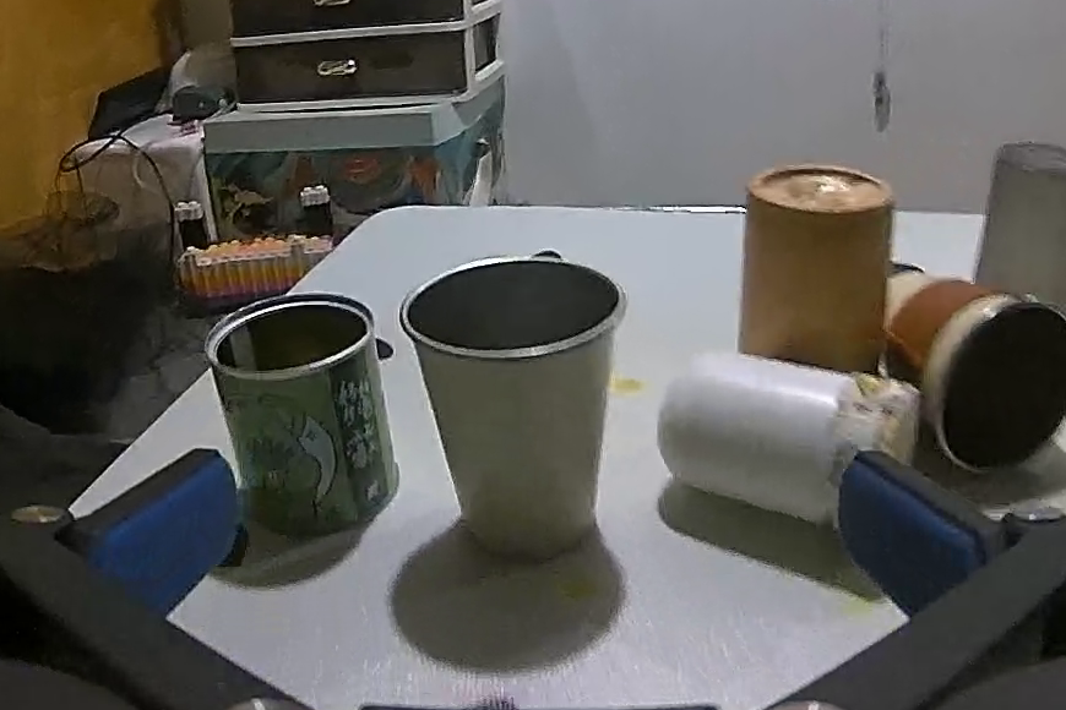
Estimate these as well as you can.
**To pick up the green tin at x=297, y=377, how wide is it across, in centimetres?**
6.4 cm

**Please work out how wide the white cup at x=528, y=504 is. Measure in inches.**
2.5 in

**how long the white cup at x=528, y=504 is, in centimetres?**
11.7 cm

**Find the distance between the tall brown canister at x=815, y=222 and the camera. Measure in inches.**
14.2 in

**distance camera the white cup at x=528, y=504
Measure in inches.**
13.2 in

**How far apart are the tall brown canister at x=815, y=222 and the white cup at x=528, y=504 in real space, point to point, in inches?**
6.3 in

